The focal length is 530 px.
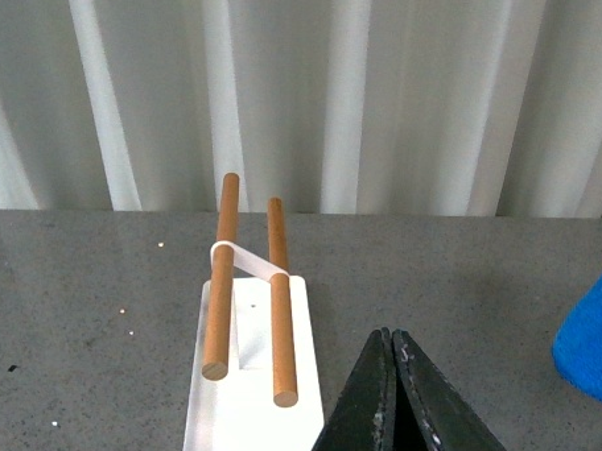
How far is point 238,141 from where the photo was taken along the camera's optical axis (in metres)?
0.657

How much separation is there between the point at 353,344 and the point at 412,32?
0.371m

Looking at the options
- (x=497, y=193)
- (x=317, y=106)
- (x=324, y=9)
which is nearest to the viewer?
(x=324, y=9)

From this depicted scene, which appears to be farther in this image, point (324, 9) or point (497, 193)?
point (497, 193)

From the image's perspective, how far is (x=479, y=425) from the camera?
0.071 meters

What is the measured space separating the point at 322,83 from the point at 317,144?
0.083 metres

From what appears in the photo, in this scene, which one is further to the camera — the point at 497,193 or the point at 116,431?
the point at 497,193

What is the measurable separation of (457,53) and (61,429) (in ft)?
1.868

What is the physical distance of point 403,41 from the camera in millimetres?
617

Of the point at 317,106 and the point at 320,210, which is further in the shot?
the point at 320,210

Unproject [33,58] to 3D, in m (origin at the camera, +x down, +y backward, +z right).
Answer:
(-0.199, -0.651, -0.319)

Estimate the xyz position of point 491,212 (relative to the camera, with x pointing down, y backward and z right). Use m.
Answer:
(-0.018, -0.750, 0.277)

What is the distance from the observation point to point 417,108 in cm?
67.6

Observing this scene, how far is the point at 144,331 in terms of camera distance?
0.514 metres

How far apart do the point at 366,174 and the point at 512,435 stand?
1.261 ft

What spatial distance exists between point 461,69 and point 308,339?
0.383 m

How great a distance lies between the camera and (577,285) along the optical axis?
0.588 m

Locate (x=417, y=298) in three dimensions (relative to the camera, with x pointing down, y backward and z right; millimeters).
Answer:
(79, -564, 127)

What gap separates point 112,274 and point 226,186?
201 millimetres

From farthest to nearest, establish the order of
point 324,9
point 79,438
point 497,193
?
point 497,193 → point 324,9 → point 79,438

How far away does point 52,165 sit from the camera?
2.369ft

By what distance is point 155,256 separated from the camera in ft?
2.067

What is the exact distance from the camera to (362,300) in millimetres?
561
